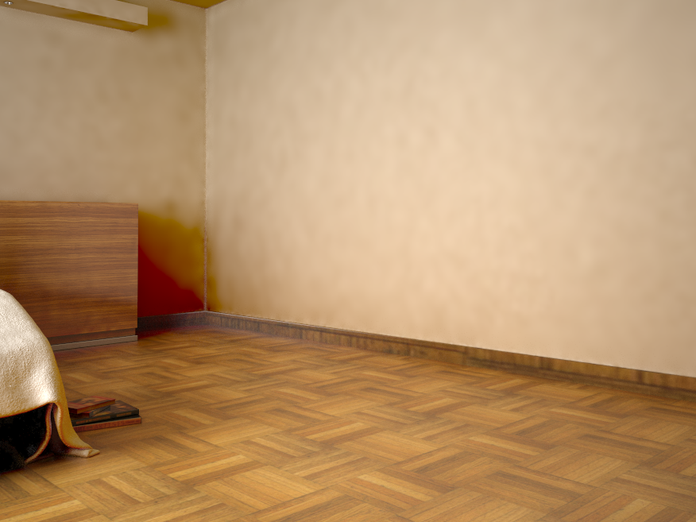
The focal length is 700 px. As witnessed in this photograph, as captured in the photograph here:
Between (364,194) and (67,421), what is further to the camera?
(364,194)

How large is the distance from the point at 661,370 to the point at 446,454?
1.24 m

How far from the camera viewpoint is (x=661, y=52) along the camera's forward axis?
289 centimetres

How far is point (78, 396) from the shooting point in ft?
10.2

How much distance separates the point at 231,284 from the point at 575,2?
3153mm

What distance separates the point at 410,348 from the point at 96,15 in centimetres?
301

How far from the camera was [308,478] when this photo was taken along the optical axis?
2066 mm

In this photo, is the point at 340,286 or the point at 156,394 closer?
the point at 156,394

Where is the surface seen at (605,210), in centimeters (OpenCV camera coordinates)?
(115, -23, 311)

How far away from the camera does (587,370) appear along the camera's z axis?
3219 mm

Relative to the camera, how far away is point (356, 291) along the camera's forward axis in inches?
169

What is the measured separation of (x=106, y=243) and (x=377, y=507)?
3163 mm

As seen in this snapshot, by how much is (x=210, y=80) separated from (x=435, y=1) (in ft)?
7.42

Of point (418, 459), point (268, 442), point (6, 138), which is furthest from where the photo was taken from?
point (6, 138)

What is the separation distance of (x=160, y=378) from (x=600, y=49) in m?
2.57

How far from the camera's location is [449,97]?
3.71 m

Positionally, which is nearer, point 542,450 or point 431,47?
point 542,450

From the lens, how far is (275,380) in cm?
338

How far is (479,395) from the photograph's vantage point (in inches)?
120

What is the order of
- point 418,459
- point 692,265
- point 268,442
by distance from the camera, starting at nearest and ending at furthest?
point 418,459 → point 268,442 → point 692,265

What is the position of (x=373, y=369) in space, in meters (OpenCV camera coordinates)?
(0.13, 0.54, 3.64)

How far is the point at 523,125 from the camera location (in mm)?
3390

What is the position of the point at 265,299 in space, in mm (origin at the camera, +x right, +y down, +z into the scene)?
(-573, 267, 4948)
